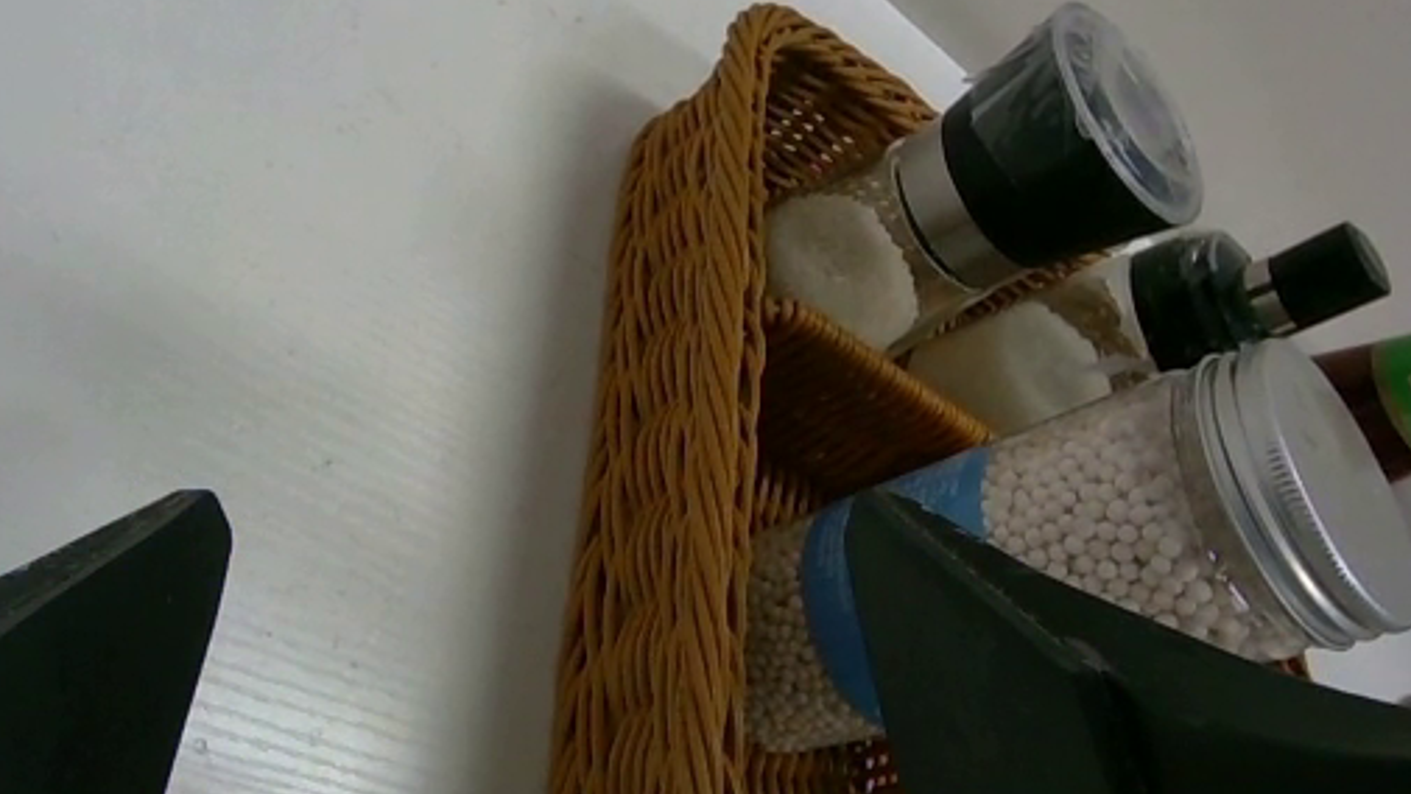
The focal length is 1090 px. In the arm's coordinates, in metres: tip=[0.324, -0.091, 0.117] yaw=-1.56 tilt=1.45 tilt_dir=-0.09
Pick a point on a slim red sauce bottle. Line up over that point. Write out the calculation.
Slim red sauce bottle: at (1409, 387)
Where the gripper would land: (229, 684)
Gap right in the picture: about 0.287 m
Gap up in the picture: about 0.104 m
Picture right, in the arm's axes = (cos(yaw), sin(yaw)) = (cos(-1.56), sin(-1.56)) = (0.011, -1.000)
Picture up, in the arm's axes = (-sin(yaw), cos(yaw)) = (1.000, 0.011)
Move = gap right * picture right + gap up * picture up = 0.287 * (0.011, -1.000) + 0.104 * (1.000, 0.011) = (0.107, -0.286) m
New position = tip + move = (0.324, -0.091) + (0.107, -0.286) = (0.431, -0.377) m
Distance to move = sqrt(0.107^2 + (-0.286)^2) = 0.305 m
Lined up already (within 0.02 m)? 0.305 >= 0.02, so no
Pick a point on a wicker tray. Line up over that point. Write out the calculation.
Wicker tray: at (744, 409)
Where the gripper would land: (229, 684)
Gap right in the picture: about 0.089 m
Gap up in the picture: about 0.066 m
Picture right, in the arm's axes = (cos(yaw), sin(yaw)) = (cos(-1.56), sin(-1.56)) = (0.011, -1.000)
Picture up, in the arm's axes = (-sin(yaw), cos(yaw)) = (1.000, 0.011)
Move = gap right * picture right + gap up * picture up = 0.089 * (0.011, -1.000) + 0.066 * (1.000, 0.011) = (0.067, -0.088) m
New position = tip + move = (0.324, -0.091) + (0.067, -0.088) = (0.391, -0.179) m
Distance to move = sqrt(0.067^2 + (-0.088)^2) = 0.111 m
Lined up already (within 0.02 m)? 0.111 >= 0.02, so no
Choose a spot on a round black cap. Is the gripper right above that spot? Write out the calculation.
Round black cap: at (1328, 275)
Where the gripper would land: (229, 684)
Gap right in the picture: about 0.245 m
Gap up in the picture: about 0.125 m
Picture right, in the arm's axes = (cos(yaw), sin(yaw)) = (cos(-1.56), sin(-1.56)) = (0.011, -1.000)
Picture up, in the arm's axes = (-sin(yaw), cos(yaw)) = (1.000, 0.011)
Move = gap right * picture right + gap up * picture up = 0.245 * (0.011, -1.000) + 0.125 * (1.000, 0.011) = (0.128, -0.244) m
New position = tip + move = (0.324, -0.091) + (0.128, -0.244) = (0.452, -0.335) m
Distance to move = sqrt(0.128^2 + (-0.244)^2) = 0.276 m
Lined up (within 0.02 m)? 0.276 >= 0.02, so no
